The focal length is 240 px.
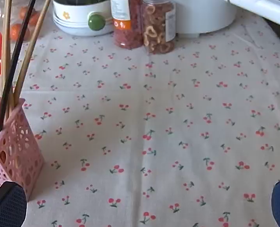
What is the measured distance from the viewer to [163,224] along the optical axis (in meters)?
0.289

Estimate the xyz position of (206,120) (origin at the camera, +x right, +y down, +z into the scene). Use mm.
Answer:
(91, 11, 392)

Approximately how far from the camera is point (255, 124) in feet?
1.249

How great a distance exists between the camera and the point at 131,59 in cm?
50.4

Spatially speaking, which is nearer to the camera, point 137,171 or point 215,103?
point 137,171

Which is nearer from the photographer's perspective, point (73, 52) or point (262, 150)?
point (262, 150)

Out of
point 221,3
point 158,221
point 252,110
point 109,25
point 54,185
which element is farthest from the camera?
point 109,25

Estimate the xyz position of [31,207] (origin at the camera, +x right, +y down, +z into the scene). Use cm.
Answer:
(-12.5, 11.0, 30.7)

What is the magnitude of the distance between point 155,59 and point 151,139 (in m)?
0.180

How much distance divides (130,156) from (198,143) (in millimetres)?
87

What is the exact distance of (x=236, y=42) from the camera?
528 millimetres

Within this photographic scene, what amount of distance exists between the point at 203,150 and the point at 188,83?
0.135 metres

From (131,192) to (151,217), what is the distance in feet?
0.130

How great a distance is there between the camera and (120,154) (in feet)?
1.183

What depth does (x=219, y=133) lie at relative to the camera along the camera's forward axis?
1.231 ft

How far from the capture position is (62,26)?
0.548 meters

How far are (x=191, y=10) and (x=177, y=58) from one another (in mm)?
92

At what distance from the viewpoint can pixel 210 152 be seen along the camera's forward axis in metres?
0.354

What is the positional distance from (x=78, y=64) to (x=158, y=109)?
0.181 metres

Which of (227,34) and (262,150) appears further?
(227,34)

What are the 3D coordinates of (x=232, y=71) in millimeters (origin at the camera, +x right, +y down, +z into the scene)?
(156, -70, 468)

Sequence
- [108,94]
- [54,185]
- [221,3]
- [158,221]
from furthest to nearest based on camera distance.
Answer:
[221,3] > [108,94] > [54,185] > [158,221]

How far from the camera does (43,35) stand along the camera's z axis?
57.9 cm
